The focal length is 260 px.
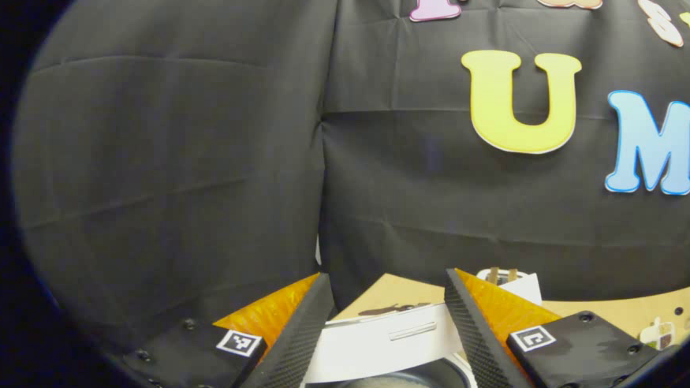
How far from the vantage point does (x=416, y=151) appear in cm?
73.4

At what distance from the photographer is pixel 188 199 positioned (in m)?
0.63

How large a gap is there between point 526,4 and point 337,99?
0.82 m

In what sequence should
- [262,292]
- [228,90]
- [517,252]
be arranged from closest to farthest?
[517,252], [228,90], [262,292]

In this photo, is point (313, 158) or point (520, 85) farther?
point (313, 158)

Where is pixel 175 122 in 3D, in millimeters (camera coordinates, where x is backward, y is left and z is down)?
(-556, 479, -200)

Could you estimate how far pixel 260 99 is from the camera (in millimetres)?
735

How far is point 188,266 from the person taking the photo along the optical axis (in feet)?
2.13

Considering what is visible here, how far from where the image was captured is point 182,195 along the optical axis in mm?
616

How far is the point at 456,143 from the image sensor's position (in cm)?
65.7

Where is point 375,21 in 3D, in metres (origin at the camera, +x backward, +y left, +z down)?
(-0.767, -0.095, -0.764)

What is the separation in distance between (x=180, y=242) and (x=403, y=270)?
71.9 cm

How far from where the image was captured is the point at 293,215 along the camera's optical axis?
0.91 metres

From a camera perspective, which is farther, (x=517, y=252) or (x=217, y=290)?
(x=217, y=290)

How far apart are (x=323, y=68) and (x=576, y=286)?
126.2 cm

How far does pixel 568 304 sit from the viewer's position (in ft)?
1.42

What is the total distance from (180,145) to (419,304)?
829 millimetres

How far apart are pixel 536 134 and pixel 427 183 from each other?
1.193 feet

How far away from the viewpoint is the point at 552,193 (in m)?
0.51

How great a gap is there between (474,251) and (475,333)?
67.6 cm

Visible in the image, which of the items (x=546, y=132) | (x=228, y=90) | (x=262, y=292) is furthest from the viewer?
(x=262, y=292)

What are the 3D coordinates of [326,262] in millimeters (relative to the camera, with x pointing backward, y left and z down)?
(-1024, 85, 326)

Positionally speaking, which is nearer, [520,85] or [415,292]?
[520,85]
